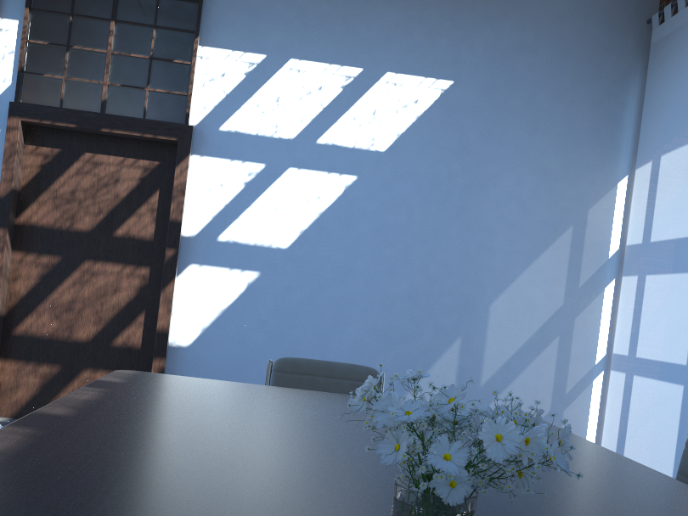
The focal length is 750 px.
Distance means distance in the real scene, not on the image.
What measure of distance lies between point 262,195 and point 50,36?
2.02 meters

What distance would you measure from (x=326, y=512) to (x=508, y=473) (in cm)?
51

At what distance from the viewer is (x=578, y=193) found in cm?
624

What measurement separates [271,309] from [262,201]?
0.86 metres

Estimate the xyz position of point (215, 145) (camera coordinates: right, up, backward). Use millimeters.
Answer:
(-1013, 882, -5948)

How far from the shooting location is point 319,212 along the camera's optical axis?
601cm

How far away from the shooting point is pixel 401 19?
6159mm

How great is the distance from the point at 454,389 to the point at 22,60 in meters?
5.65

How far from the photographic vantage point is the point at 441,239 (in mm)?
6105

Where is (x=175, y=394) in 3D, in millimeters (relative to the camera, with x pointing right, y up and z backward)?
(-594, -480, -2603)

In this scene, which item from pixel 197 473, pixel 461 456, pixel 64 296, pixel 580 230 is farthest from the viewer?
pixel 580 230

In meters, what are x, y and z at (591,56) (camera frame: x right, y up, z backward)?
(1.99, 1.62, -6.31)

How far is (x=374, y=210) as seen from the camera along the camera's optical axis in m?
6.06

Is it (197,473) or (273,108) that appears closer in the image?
(197,473)

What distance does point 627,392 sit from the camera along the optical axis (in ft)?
18.9

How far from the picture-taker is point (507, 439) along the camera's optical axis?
3.08 feet

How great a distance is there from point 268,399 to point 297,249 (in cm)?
326

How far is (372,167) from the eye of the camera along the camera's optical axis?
6.07 m

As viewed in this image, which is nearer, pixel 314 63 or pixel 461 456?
pixel 461 456

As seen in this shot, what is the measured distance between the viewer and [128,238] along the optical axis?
589cm

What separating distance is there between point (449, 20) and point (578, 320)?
8.61 feet

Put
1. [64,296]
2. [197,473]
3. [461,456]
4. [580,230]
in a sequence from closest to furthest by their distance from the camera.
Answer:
[461,456]
[197,473]
[64,296]
[580,230]

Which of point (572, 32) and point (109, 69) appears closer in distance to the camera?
point (109, 69)
